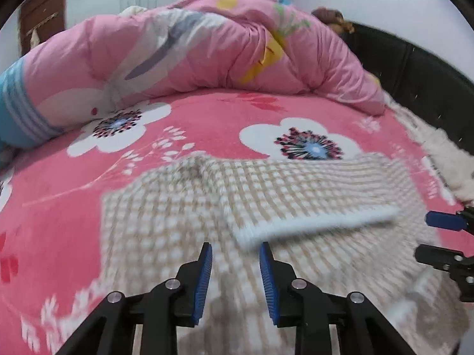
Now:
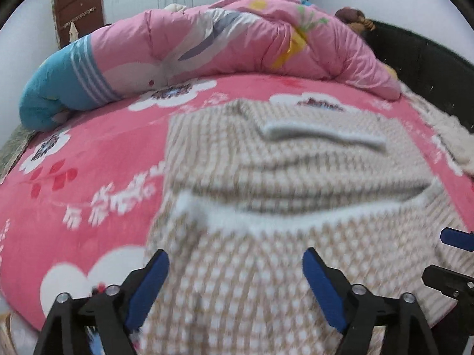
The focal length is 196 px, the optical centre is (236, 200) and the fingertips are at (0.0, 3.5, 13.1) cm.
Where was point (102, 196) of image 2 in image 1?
[49, 317]
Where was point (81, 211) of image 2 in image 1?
[36, 331]
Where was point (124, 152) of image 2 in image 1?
[58, 242]
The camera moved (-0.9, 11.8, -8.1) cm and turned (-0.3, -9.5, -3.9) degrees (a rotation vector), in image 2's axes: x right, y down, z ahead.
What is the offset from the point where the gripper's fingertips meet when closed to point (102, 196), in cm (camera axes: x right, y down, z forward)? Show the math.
Same point in image 1: (49, 317)
Lens distortion: too large to triangulate
Depth ≈ 22.0 cm
Right of the camera ≈ -18.2 cm
Down from the camera ≈ -0.5 cm
Offset = (right, down, depth) − fingertips = (-18.2, -0.5, 22.0) − (0.0, 3.5, 13.1) = (-18.2, -4.0, 8.9) cm
Between the fingers? no
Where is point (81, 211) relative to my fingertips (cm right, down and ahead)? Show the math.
Same point in image 1: (36, 331)
Lens distortion: too large to triangulate
Depth ≈ 20.5 cm
Right of the camera ≈ -21.0 cm
Down from the camera ≈ 1.5 cm
Offset = (right, down, depth) − fingertips = (-21.0, 1.5, 20.5) − (0.0, 3.5, 13.1) = (-21.0, -2.0, 7.4) cm
Between the fingers? no
